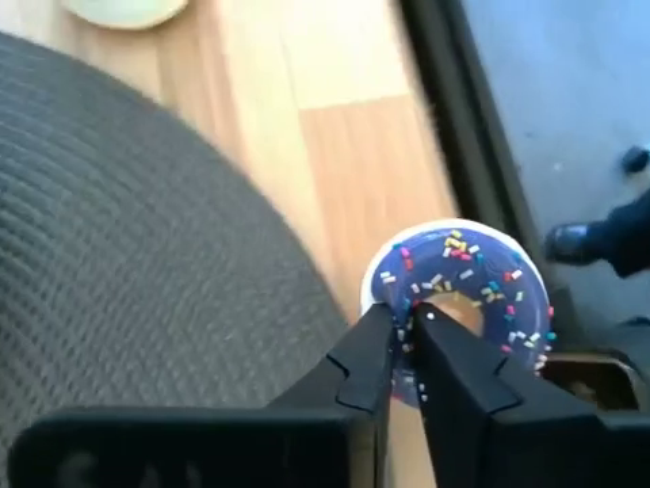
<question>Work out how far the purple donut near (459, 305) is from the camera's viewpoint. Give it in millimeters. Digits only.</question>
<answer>103</answer>
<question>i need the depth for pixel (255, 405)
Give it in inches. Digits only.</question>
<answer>5.6</answer>
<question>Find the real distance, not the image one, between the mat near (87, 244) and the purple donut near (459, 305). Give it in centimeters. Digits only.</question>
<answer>12.1</answer>
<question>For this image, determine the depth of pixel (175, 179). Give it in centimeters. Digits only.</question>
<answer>15.8</answer>
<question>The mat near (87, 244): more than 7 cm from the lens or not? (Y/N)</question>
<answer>Y</answer>
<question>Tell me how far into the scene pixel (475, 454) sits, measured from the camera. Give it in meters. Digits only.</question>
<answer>0.067</answer>
